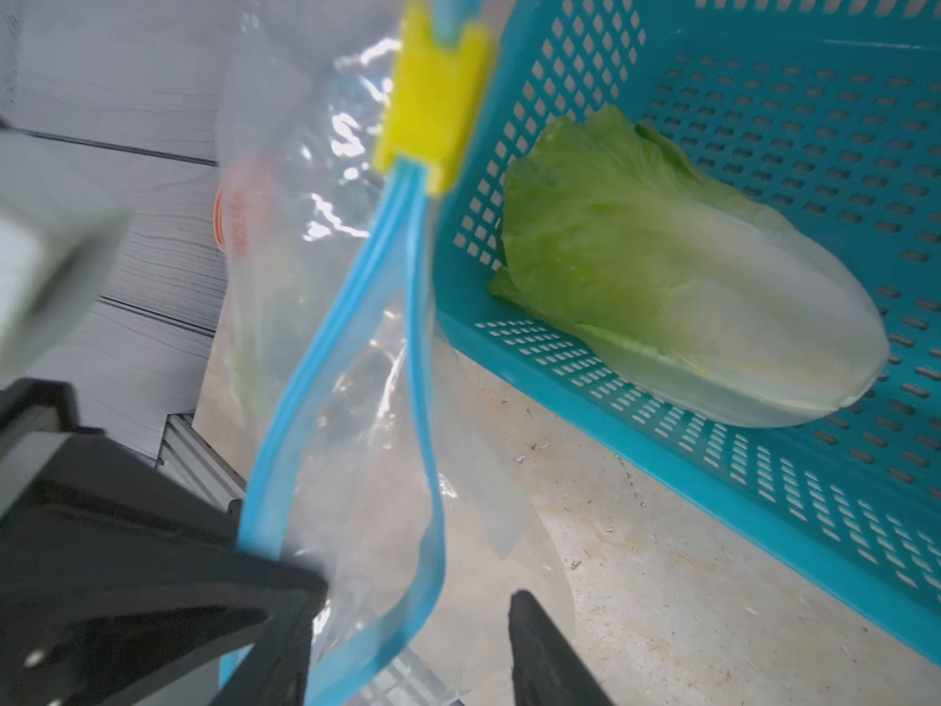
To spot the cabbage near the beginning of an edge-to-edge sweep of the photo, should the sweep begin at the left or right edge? right
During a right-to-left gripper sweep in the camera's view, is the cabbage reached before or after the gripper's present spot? before
